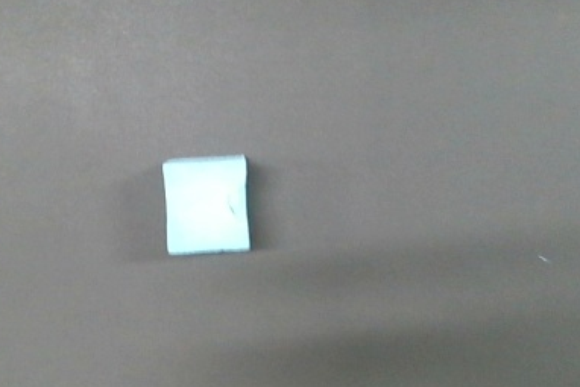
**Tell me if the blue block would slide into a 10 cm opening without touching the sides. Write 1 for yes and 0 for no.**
1

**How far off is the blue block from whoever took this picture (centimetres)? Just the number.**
40.8

